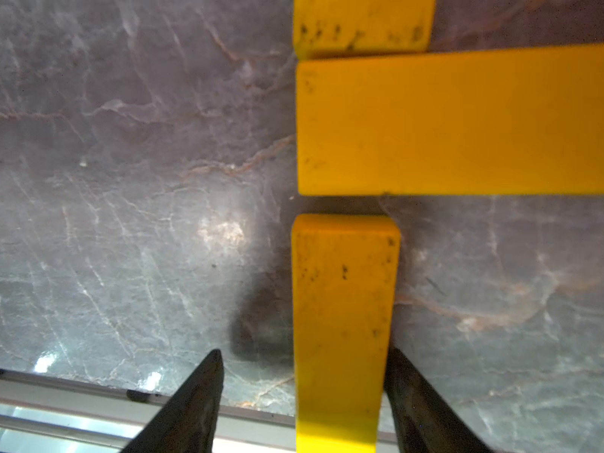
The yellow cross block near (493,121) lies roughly 92mm from the fingertips.
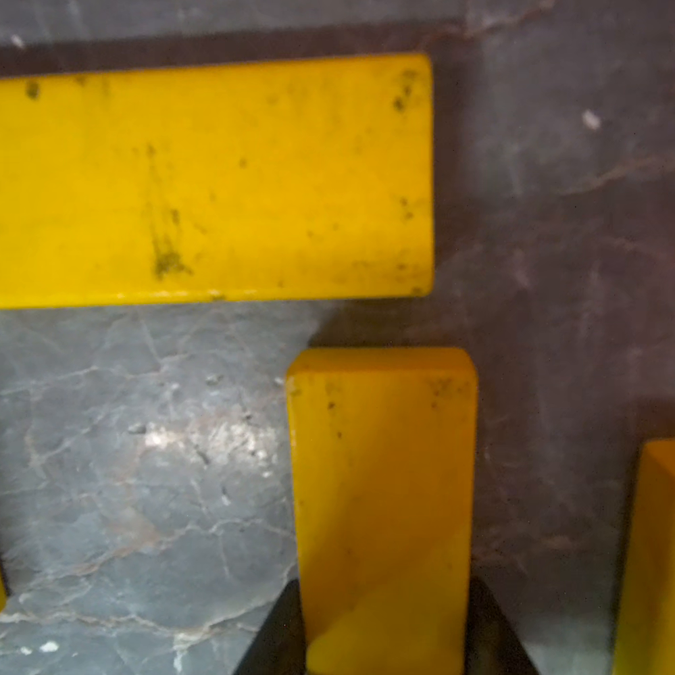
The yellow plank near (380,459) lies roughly 40mm from the fingertips.
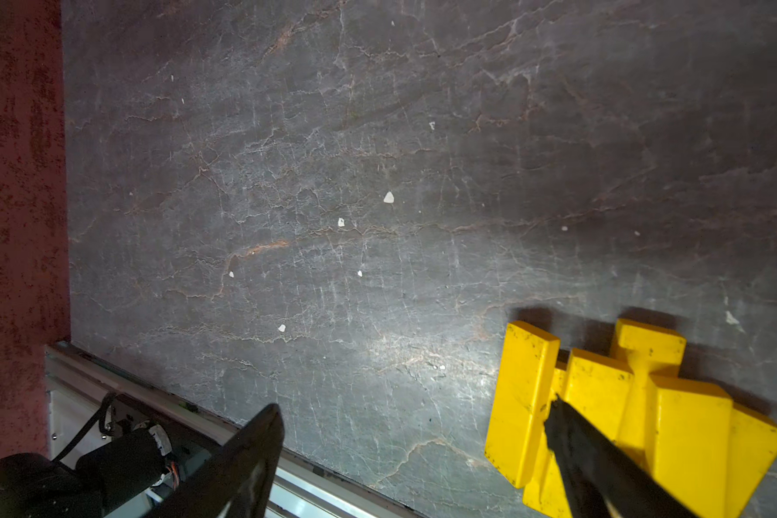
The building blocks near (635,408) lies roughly 147mm from the fingertips.
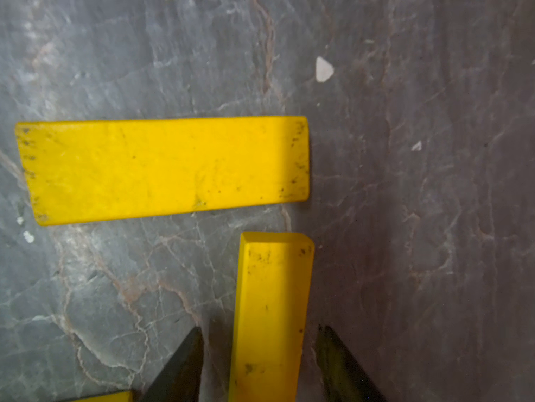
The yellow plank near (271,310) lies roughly 19mm from the fingertips.
